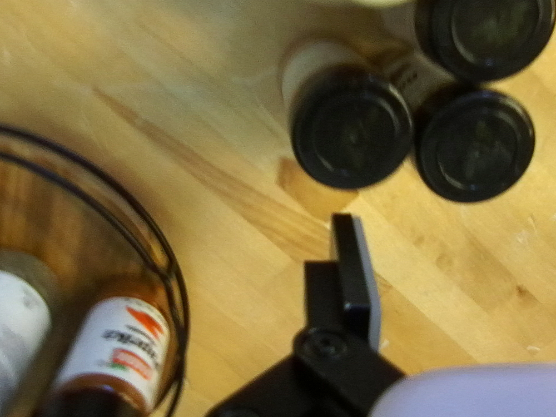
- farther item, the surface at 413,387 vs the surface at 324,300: The surface at 324,300.
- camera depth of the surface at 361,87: 20.2 cm.
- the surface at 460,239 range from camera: 34.9 cm.
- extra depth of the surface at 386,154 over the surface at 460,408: 13.5 cm.
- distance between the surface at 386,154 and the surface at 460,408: 14.3 cm.
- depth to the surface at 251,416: 9.8 cm.
